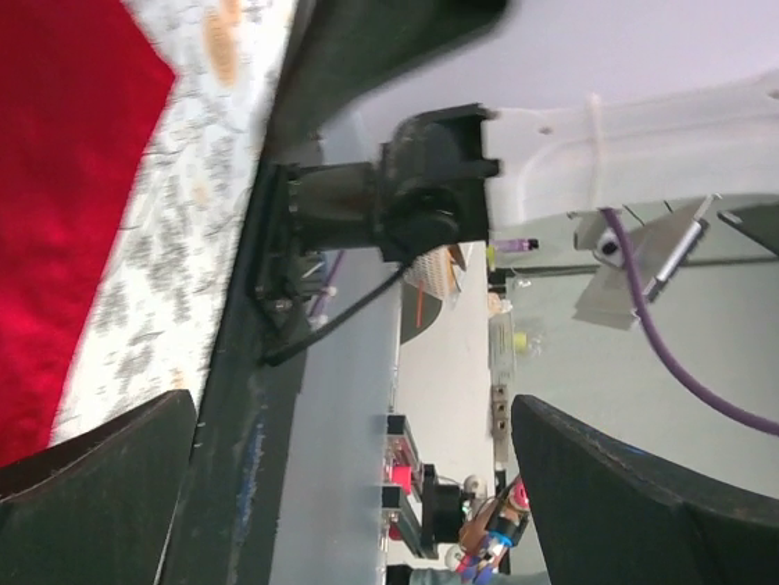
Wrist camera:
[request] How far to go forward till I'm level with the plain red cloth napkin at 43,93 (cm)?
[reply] about 9.2 centimeters
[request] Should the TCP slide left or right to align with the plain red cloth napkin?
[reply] left
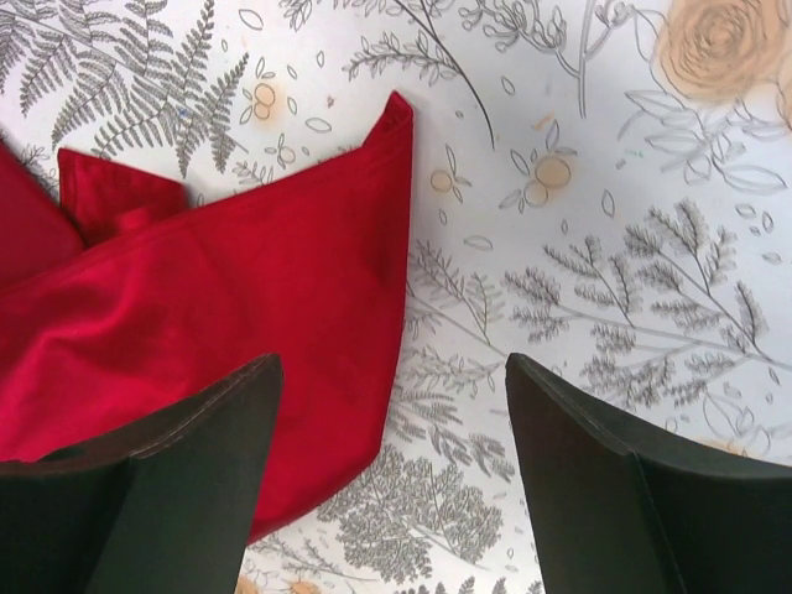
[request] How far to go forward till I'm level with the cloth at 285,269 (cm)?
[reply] about 6.5 centimeters
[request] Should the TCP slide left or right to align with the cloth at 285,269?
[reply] left
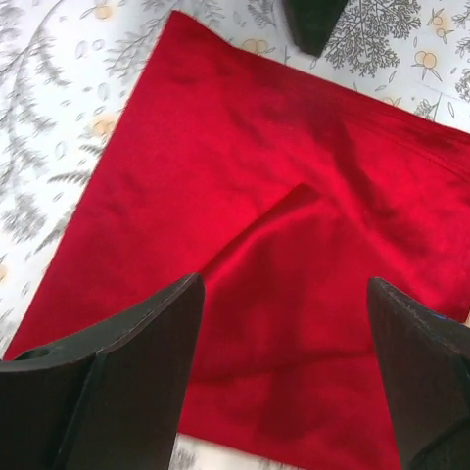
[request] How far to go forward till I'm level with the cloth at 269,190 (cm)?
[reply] about 9.4 centimeters
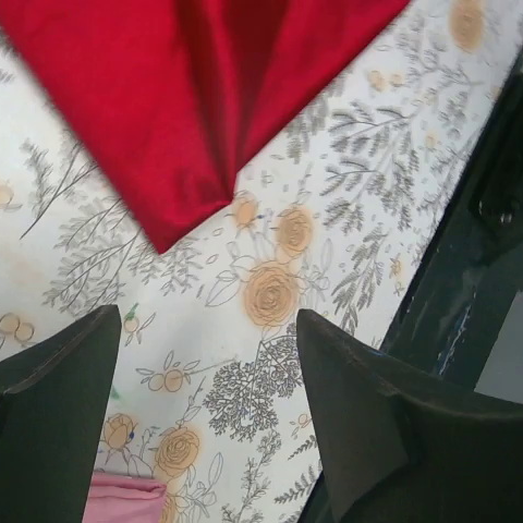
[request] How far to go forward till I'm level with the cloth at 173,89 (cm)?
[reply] about 12.6 centimeters
